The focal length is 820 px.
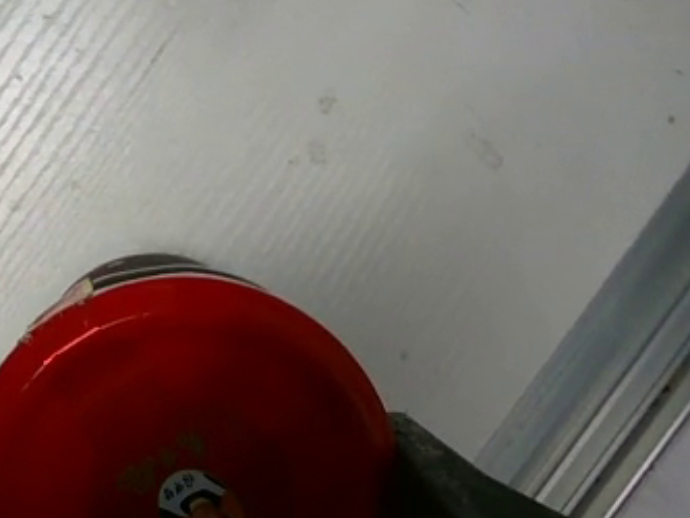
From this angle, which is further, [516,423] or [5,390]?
[516,423]

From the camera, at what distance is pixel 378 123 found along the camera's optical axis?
0.843 feet

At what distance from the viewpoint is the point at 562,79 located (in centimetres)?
27.0

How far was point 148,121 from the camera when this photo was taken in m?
0.240

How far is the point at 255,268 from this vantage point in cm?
24.9

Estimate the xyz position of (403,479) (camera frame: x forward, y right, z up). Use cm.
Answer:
(12.3, 0.9, -3.3)

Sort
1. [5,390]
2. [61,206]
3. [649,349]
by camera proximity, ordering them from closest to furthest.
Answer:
1. [5,390]
2. [61,206]
3. [649,349]

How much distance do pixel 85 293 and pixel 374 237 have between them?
14.8 cm

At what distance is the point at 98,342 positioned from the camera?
111 mm

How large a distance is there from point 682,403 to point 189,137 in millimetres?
181

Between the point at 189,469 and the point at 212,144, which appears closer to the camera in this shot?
the point at 189,469

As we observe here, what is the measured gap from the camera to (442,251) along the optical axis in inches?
10.34

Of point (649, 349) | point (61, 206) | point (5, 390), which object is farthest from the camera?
point (649, 349)

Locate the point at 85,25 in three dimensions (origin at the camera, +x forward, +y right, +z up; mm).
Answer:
(235, -75, 68)

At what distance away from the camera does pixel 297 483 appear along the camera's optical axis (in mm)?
118

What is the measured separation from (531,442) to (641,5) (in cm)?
14.0

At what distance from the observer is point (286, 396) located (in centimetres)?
11.8

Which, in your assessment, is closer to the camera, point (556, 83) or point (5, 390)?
point (5, 390)

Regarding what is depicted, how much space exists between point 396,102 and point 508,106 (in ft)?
0.116

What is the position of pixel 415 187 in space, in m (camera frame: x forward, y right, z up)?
(0.260, 0.021, 0.021)

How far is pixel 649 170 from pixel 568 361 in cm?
6.5

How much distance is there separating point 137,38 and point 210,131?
0.112ft

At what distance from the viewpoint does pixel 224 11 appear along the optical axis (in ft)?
0.803
